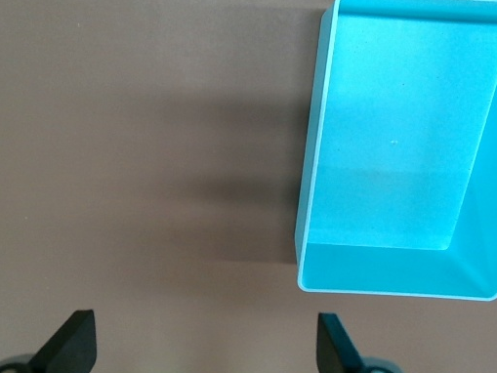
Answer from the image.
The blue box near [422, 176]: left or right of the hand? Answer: right
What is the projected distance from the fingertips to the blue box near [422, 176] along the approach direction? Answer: 336 mm
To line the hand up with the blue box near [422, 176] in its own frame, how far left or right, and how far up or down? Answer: right by 261 mm / up by 33 mm
